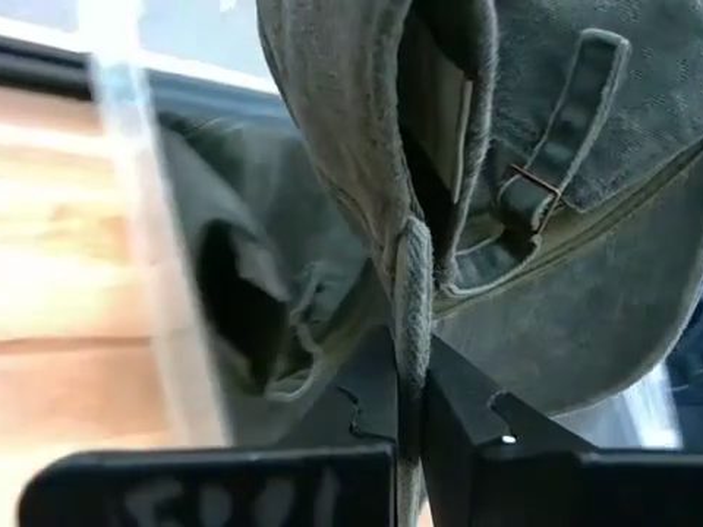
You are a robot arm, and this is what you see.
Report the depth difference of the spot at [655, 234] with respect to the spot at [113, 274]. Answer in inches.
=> -5.0 inches
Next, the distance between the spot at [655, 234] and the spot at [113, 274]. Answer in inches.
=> 10.3 inches
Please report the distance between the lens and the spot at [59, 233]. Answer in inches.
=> 10.3 inches
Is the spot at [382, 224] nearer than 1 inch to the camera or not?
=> no
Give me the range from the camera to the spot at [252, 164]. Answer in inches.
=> 12.2 inches
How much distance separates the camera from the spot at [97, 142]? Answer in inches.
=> 11.2 inches
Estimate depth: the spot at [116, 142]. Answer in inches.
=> 11.4 inches
